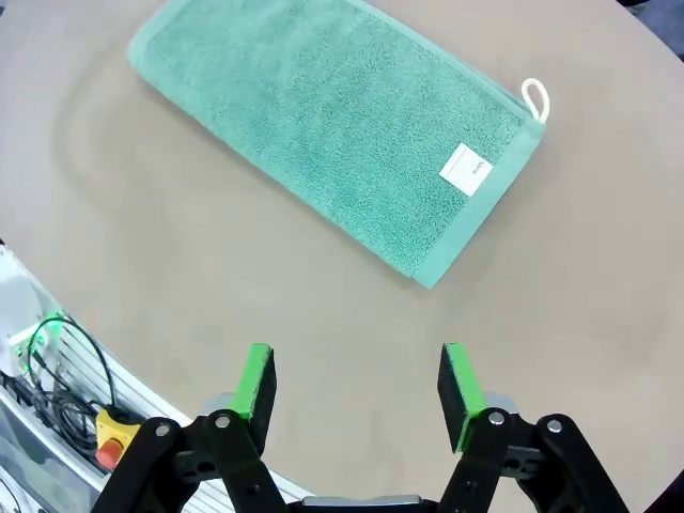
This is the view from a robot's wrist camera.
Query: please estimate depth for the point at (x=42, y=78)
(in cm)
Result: ~34.0 centimeters
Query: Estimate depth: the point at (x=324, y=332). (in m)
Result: ~0.336 meters
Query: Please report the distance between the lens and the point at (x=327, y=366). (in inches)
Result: ~13.4 inches
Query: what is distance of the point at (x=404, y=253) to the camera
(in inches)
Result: ~12.2 inches
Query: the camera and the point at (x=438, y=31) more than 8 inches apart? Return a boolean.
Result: true
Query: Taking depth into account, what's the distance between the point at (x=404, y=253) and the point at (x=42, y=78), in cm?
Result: ~48.8 centimeters
